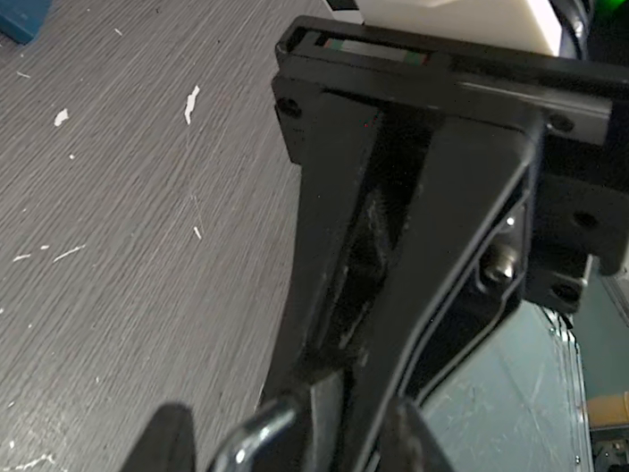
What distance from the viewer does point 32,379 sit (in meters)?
0.294

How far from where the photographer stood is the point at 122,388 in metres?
0.335

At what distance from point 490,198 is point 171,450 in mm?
82

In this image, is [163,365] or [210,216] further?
[210,216]

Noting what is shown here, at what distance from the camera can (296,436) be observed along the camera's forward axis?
0.411 ft

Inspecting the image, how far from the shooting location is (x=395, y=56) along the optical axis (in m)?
0.155

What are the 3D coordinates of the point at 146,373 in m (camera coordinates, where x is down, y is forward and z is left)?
(0.067, 0.349, 0.093)

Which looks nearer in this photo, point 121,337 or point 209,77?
point 121,337

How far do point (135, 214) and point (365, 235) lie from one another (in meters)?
0.244

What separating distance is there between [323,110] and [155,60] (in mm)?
292

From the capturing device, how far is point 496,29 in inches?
5.53

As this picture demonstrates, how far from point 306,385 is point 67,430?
0.222 m

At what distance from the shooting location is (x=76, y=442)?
0.308m

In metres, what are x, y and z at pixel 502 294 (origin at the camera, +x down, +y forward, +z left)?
(0.012, 0.168, -0.049)

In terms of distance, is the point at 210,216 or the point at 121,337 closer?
the point at 121,337

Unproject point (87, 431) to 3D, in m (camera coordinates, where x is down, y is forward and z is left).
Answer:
(0.086, 0.314, 0.112)

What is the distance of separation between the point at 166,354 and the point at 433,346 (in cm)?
23.4

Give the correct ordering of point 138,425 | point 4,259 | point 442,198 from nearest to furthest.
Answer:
1. point 442,198
2. point 4,259
3. point 138,425

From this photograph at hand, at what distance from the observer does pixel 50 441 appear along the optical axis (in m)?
0.297

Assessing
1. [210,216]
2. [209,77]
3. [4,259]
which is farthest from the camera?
[209,77]

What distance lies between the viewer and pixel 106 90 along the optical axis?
0.363 metres

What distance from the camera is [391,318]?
13.4cm
